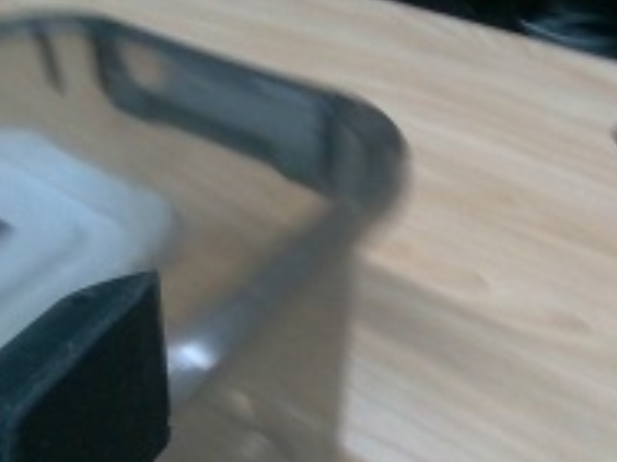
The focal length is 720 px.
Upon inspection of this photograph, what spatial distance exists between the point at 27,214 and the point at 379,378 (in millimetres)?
199

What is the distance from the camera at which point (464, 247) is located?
1.106 feet

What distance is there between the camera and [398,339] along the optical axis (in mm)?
294

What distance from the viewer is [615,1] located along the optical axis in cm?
177.5

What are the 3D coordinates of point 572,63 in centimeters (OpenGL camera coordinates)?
(18.2, 11.5, -48.2)

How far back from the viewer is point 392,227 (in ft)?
1.16

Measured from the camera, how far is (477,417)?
0.852 ft

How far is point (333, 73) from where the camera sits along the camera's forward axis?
48.7cm

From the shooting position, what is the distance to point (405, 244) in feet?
1.12

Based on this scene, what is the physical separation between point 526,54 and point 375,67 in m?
0.11

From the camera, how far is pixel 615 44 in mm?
2032

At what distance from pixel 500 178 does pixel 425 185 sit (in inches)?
1.64

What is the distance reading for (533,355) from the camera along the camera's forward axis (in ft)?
0.92

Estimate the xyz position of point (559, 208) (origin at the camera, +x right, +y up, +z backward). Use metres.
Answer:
(0.129, 0.012, -0.357)

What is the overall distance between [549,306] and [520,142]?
13.6cm

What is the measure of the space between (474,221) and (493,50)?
20.0 cm

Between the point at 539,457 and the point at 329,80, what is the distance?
303 mm

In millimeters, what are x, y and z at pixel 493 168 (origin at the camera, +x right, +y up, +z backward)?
(102, 34, -387)
